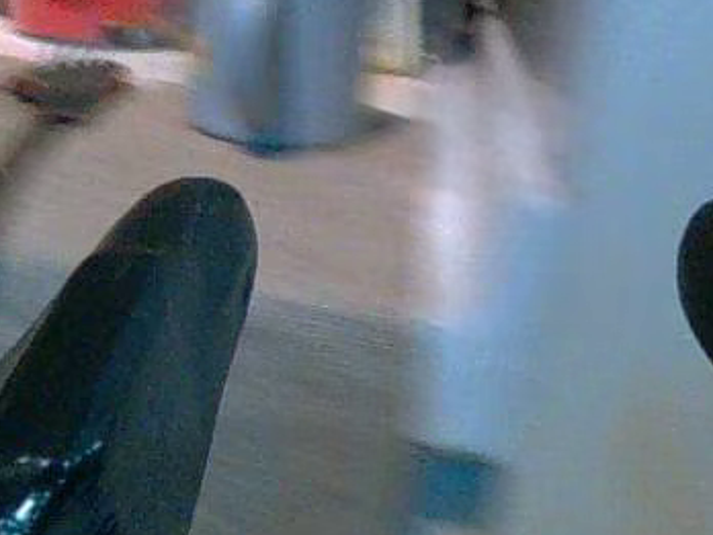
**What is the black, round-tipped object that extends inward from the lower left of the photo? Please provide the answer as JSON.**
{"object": "gripper finger"}

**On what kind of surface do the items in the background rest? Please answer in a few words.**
A brownish, flat surface

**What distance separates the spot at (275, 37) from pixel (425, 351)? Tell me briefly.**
Roughly 15.4 cm.

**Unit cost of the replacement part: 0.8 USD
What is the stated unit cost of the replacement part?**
The stated unit cost of the replacement part is 0.8 USD.

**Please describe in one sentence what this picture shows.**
The picture is a blurred close view of a brownish surface with a grey-blue cylindrical object and something red near the top, a pale blue-grey area on the right, and dark gripper fingers at the edges.

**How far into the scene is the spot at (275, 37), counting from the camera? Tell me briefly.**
Around 30.6 cm.

